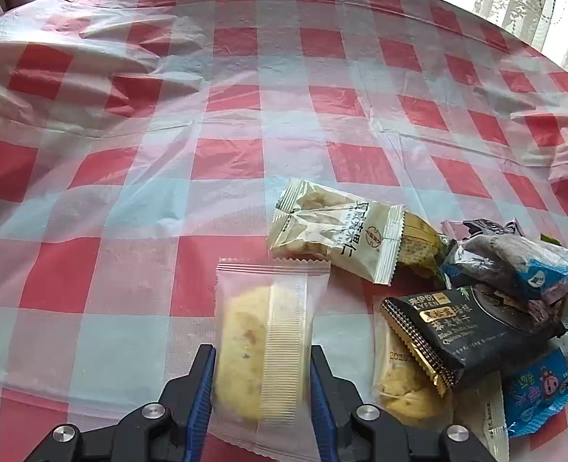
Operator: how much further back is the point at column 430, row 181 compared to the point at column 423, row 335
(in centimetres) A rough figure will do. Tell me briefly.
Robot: The point at column 430, row 181 is 13 centimetres farther back.
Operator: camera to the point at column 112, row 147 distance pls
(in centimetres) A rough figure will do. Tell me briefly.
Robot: Roughly 25 centimetres from the viewpoint.
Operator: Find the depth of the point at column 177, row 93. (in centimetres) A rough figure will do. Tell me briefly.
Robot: I'd estimate 31 centimetres.
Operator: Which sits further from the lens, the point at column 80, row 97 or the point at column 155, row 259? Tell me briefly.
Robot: That would be the point at column 80, row 97.
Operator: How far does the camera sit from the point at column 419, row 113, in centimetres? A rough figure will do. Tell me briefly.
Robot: Its depth is about 33 centimetres.
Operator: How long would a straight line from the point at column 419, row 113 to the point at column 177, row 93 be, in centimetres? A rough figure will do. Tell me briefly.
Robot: Around 28 centimetres.
